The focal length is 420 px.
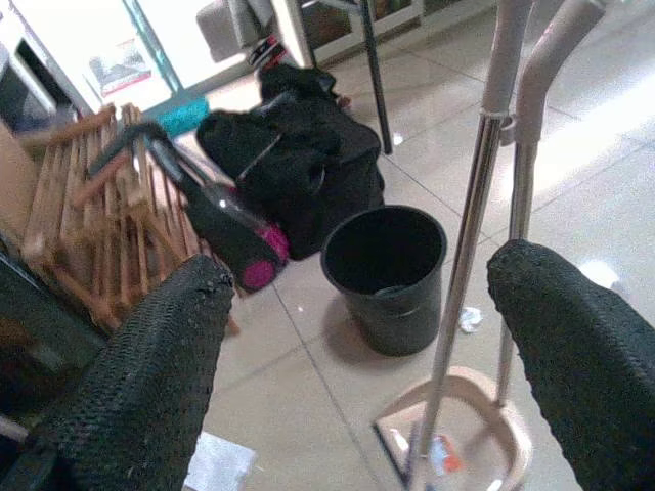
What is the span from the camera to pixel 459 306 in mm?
447

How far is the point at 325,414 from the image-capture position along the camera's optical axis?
0.899 metres

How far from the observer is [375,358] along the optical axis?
95.7cm

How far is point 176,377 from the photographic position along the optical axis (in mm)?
70

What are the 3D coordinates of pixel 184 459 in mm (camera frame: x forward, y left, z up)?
(74, 26, -39)

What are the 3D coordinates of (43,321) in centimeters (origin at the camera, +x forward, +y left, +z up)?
(81.2, 56.8, -15.6)

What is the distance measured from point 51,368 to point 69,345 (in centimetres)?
25.3

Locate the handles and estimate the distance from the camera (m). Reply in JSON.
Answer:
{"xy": [473, 226], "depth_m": 0.381}

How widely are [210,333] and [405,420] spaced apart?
0.854 meters

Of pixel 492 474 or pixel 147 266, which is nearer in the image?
pixel 492 474

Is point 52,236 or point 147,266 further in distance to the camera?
point 147,266

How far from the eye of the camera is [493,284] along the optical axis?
0.338 feet

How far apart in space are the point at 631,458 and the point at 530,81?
305 mm

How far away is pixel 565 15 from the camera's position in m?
0.278

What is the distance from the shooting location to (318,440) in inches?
34.15

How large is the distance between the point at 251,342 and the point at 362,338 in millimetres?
294

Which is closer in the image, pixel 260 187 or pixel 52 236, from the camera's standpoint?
pixel 52 236

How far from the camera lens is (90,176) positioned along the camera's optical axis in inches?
35.06
